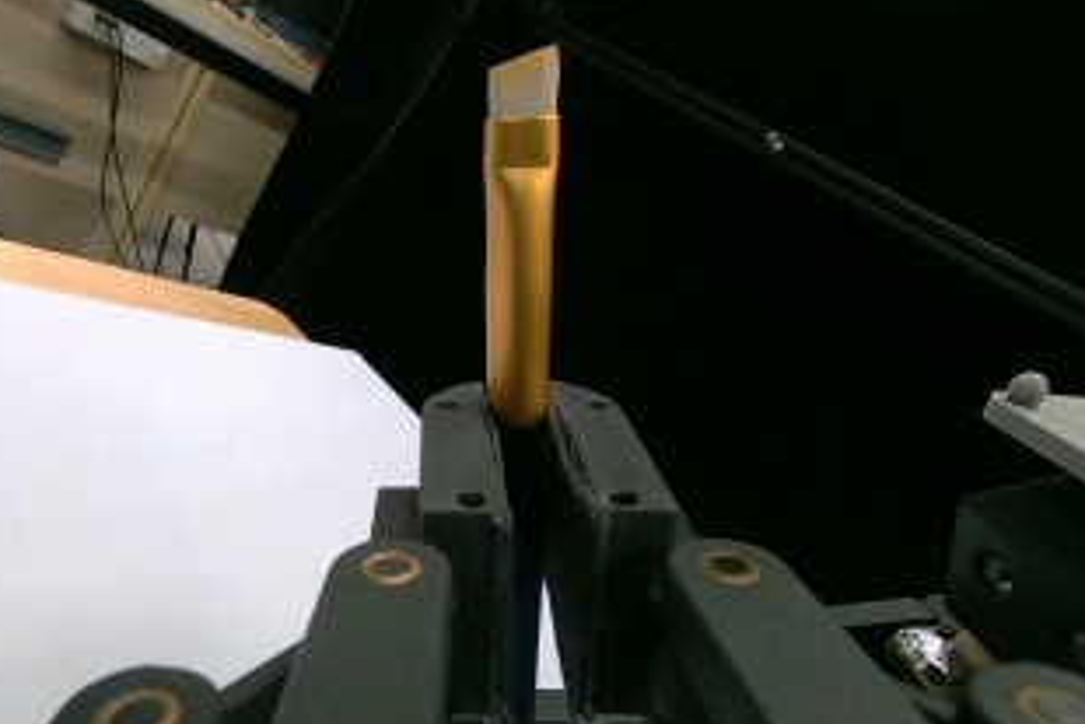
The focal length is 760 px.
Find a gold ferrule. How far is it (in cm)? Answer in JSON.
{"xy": [523, 141], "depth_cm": 9.0}
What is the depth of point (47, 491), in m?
0.280
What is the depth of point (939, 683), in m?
0.146
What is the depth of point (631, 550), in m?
0.079
